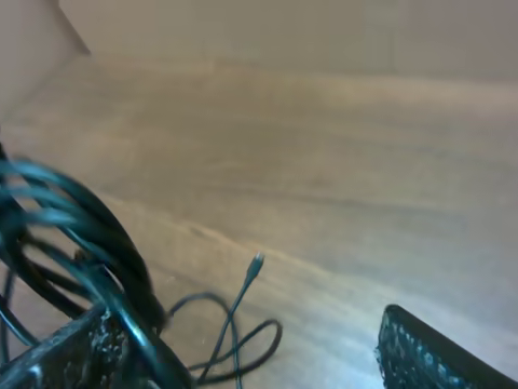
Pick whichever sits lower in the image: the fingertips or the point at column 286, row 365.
The point at column 286, row 365
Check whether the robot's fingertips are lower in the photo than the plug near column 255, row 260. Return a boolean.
True
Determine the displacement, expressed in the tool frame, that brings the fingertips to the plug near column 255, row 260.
Left by 0.2 inches, down by 7.6 inches, forward by 11.7 inches
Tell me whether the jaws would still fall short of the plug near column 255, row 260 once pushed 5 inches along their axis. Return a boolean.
True
